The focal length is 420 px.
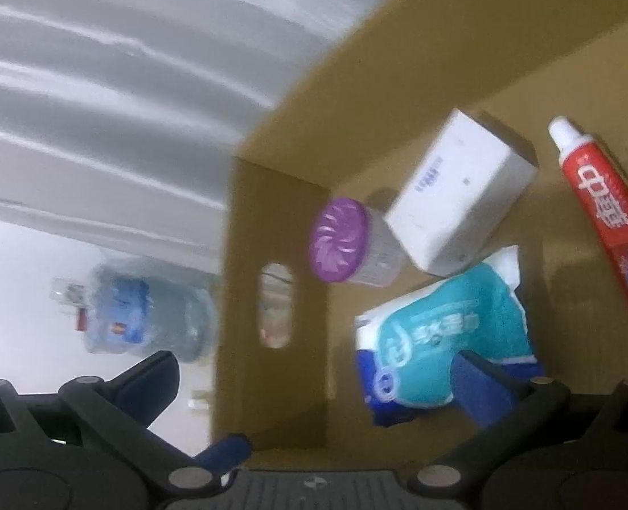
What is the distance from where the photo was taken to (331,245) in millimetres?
325

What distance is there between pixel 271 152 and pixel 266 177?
0.032 meters

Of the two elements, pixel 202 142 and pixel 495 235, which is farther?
pixel 202 142

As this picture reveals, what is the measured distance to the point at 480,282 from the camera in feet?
0.643

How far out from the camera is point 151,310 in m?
1.036

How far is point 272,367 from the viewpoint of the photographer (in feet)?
1.199

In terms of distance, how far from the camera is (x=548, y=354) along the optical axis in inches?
7.53

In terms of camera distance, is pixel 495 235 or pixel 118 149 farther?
pixel 118 149

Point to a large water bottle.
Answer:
[143,309]

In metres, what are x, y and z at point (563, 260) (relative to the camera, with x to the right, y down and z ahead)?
(0.136, 0.004, 0.196)

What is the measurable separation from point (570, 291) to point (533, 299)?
0.078 ft

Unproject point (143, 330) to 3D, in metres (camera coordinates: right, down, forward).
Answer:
(-0.448, 0.201, 1.015)

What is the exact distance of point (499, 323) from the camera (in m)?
0.186

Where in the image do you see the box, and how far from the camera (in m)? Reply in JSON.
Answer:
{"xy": [274, 218], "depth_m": 0.409}

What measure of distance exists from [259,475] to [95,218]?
2.309 ft

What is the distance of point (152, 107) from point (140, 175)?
11.3cm

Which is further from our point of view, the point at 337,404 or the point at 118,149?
the point at 118,149

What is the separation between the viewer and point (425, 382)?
199 millimetres

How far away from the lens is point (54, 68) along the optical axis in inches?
16.94
